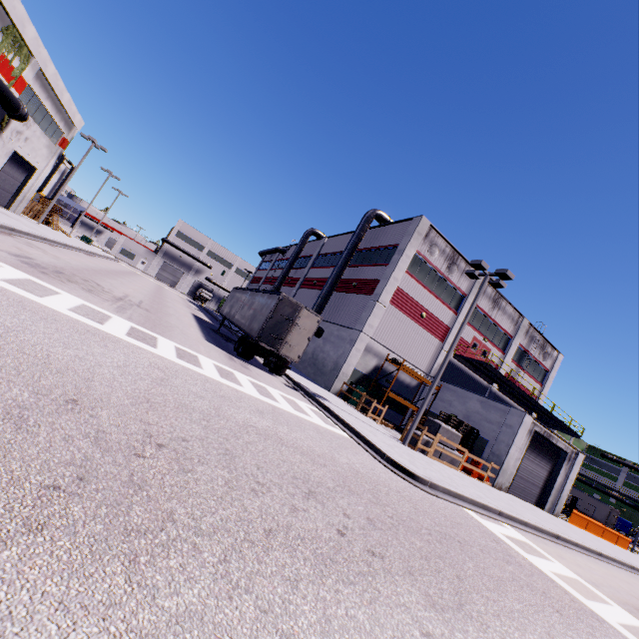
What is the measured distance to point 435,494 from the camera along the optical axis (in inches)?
378

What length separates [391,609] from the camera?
10.9 ft

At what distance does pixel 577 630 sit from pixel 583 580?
563 centimetres

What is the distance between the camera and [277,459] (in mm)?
5672

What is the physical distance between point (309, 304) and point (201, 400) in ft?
88.5

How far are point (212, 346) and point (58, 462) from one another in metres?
12.6

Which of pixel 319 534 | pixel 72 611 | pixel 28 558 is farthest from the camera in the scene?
pixel 319 534

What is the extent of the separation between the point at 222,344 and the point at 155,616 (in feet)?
54.8

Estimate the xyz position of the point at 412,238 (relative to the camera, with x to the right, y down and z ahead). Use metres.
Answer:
(7.02, -6.12, 24.03)

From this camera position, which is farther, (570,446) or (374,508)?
(570,446)

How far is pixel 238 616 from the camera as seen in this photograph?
2316 mm

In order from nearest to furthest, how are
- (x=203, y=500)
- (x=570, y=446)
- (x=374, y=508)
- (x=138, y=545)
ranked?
(x=138, y=545)
(x=203, y=500)
(x=374, y=508)
(x=570, y=446)

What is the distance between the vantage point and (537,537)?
12.2m

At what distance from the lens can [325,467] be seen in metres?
6.71

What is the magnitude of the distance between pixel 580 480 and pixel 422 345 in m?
75.9

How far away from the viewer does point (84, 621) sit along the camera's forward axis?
1783 mm

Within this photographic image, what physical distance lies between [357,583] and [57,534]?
9.50 feet

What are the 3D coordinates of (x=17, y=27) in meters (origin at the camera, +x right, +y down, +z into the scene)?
(-17.37, -16.80, 18.38)

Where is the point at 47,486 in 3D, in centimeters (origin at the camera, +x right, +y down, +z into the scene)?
(-215, 132, 252)

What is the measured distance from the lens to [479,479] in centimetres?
1875

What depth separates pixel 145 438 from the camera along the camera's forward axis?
3.99 metres

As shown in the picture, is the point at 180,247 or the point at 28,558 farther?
the point at 180,247

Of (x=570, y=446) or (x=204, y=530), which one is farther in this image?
(x=570, y=446)
